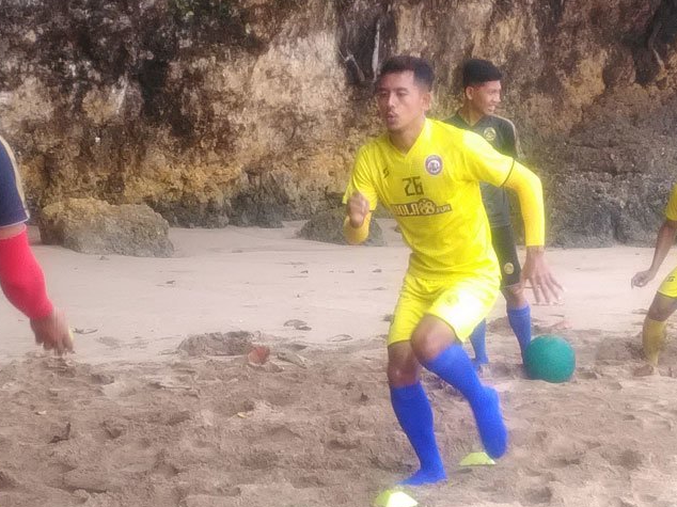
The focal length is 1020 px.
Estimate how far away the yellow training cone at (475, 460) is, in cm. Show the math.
Opposite edges: (459, 463), (495, 460)
Real size ~ 15.3 cm
Apparent size = sqrt((495 - 459)**2 + (463 - 460)**2) = 36 px
Distance = focal length * real size / apparent size = 1020 * 15.3 / 36 = 433.5 cm
